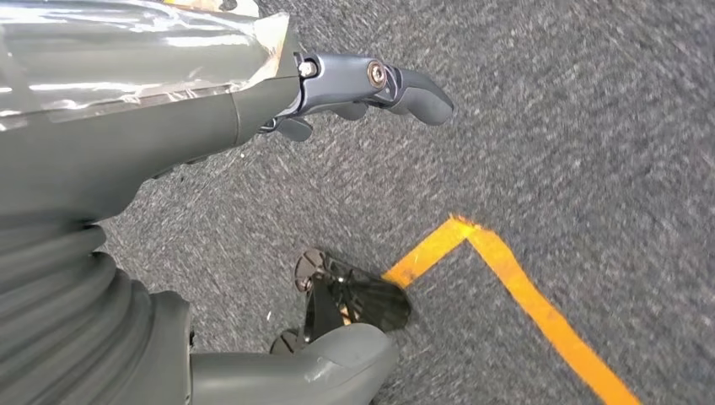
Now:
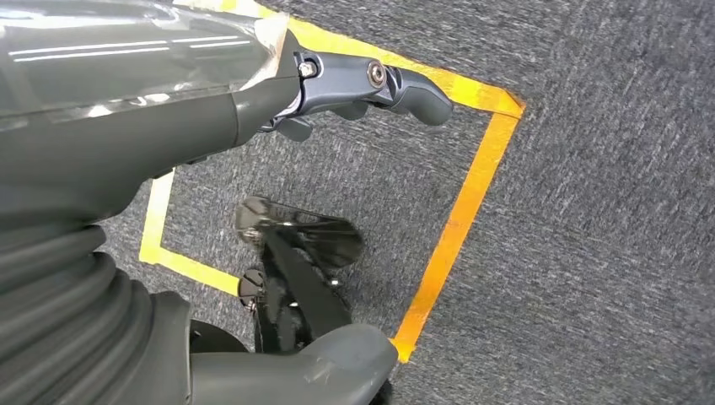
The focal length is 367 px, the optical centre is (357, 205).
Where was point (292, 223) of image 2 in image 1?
[344, 279]
